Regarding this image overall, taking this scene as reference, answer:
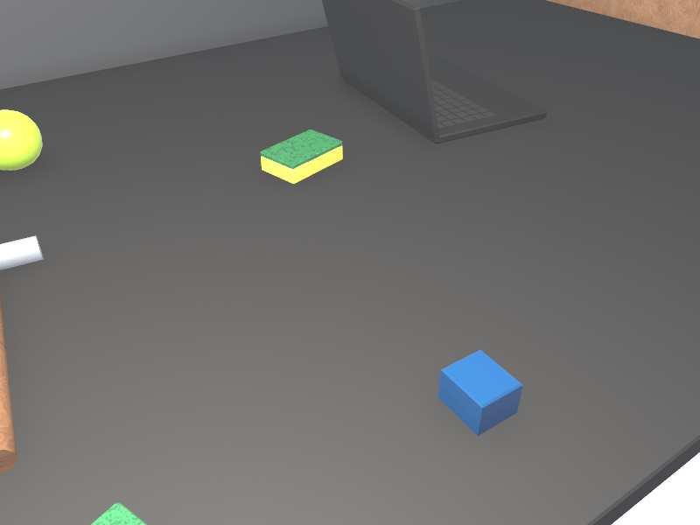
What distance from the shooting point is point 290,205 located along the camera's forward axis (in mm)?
786

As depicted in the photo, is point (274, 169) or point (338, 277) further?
point (274, 169)

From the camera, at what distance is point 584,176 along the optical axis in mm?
841

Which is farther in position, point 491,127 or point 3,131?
point 491,127

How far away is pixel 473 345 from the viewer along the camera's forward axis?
57.7cm

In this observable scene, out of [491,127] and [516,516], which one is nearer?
[516,516]

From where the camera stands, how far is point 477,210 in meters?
0.771

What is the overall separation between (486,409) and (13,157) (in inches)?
27.41

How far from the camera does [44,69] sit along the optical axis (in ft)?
3.781

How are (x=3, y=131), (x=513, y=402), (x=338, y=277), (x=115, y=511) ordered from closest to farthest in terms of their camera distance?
(x=115, y=511) < (x=513, y=402) < (x=338, y=277) < (x=3, y=131)

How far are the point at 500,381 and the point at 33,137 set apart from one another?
2.277ft

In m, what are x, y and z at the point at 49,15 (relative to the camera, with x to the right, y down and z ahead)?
(-0.528, -0.435, 1.116)

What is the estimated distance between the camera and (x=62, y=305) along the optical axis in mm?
628

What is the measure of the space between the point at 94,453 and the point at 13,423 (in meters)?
0.069

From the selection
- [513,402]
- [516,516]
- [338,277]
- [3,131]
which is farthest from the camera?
[3,131]

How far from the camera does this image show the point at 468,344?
22.74 inches

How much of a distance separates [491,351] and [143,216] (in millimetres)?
445

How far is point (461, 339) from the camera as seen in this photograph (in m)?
0.584

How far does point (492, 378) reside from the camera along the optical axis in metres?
0.495

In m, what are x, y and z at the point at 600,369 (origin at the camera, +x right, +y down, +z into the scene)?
(0.217, 0.093, 0.550)

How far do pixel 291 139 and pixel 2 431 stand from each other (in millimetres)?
532

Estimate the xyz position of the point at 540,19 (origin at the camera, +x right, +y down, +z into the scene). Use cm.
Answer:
(44.2, -56.4, 147.3)
